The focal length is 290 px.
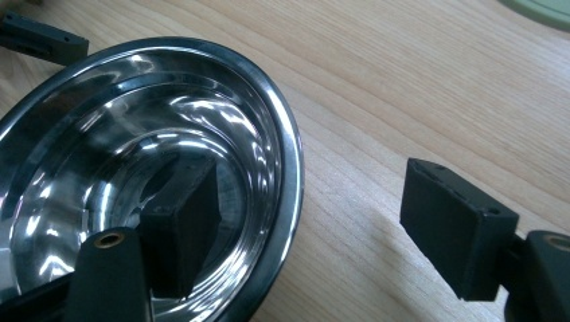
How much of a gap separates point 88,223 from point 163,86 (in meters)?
0.07

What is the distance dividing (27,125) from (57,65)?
11.2cm

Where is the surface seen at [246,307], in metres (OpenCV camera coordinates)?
(-0.011, 0.041, 0.081)

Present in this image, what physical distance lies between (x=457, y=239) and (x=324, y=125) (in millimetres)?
92

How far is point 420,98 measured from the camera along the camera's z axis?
0.15m

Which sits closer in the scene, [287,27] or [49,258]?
[49,258]

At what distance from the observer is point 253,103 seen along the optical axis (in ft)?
0.39

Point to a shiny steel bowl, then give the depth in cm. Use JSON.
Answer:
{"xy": [160, 163], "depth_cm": 14.5}

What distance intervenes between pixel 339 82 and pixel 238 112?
0.208 ft

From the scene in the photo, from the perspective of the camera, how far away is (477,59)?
0.508ft

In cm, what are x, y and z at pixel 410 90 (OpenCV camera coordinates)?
(6.6, -3.7, 15.3)

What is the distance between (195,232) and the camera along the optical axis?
0.255 feet

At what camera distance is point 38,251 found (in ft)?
0.39

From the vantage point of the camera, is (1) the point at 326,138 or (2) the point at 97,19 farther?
(2) the point at 97,19

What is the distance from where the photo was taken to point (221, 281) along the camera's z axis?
0.12 metres

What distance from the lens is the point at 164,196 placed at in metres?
0.07

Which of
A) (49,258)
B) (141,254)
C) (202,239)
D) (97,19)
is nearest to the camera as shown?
(141,254)

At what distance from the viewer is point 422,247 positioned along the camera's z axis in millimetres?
88
